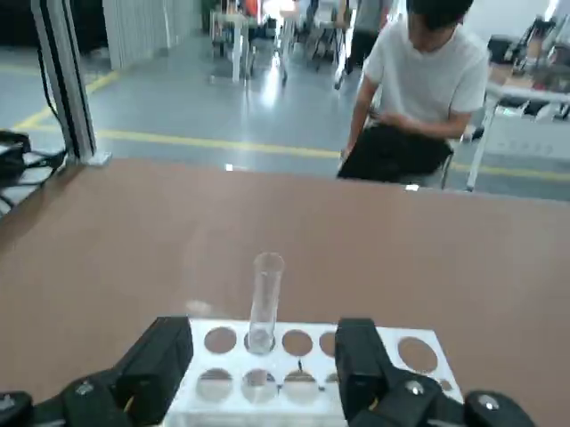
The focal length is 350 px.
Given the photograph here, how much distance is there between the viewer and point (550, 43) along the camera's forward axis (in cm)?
333.3

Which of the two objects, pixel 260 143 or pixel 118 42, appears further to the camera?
pixel 118 42

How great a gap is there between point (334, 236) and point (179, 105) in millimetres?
3245

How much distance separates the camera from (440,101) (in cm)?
134.4

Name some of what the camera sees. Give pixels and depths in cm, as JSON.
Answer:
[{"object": "test tube", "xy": [264, 300], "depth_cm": 21.7}, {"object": "white shirt", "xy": [419, 84], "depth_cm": 134.3}, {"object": "rack", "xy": [405, 352], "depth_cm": 26.4}]

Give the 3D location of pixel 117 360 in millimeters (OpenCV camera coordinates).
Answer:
(-163, 138, 328)

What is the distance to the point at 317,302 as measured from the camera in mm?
421

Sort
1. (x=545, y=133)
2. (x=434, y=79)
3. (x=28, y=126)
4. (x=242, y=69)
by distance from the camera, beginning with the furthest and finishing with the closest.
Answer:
(x=242, y=69), (x=28, y=126), (x=545, y=133), (x=434, y=79)

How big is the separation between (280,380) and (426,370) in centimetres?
11.0

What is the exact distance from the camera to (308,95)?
420.8cm

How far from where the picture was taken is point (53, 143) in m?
2.277

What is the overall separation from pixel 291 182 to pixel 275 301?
0.464 meters

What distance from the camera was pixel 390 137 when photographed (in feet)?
4.423

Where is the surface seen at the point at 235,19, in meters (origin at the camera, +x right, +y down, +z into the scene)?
(-0.585, -2.228, 3.840)

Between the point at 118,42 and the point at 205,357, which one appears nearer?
the point at 205,357

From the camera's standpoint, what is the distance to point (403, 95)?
4.589ft

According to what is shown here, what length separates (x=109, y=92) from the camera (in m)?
3.449

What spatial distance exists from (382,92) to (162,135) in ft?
6.191
